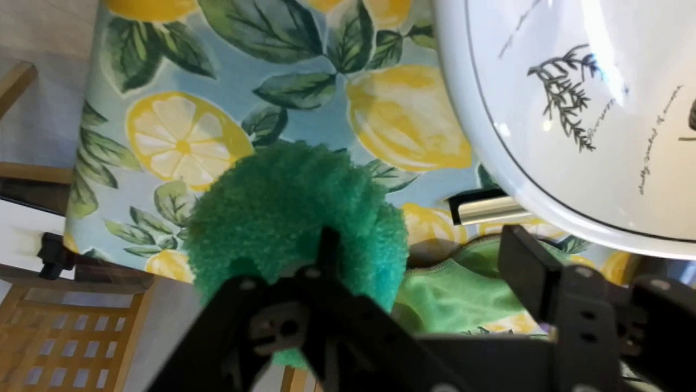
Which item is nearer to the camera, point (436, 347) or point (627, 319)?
point (436, 347)

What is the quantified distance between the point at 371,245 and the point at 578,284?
0.231 feet

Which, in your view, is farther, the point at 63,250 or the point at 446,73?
the point at 63,250

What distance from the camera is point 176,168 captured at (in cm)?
26.0

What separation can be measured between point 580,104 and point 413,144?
0.089 meters

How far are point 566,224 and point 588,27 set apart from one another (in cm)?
8.2

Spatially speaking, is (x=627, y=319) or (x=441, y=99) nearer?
(x=627, y=319)

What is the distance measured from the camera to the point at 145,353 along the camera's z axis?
1158mm

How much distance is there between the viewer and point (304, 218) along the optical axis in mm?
151

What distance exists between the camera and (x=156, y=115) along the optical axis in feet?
0.749

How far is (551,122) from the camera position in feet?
0.557

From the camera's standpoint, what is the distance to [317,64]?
200 mm

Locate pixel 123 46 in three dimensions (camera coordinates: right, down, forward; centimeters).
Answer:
(-11.1, -7.4, 19.6)

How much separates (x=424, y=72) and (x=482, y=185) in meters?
0.098

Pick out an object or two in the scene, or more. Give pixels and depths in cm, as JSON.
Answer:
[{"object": "green cloth", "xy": [457, 294], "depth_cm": 32.1}, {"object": "wide white bowl", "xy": [489, 142], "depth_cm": 14.3}, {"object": "round green sponge", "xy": [283, 207], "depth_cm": 15.1}]

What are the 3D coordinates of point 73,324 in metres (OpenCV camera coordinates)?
(-0.716, 0.332, 1.037)

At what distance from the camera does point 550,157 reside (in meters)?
0.170

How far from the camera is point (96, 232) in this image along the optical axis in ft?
1.041
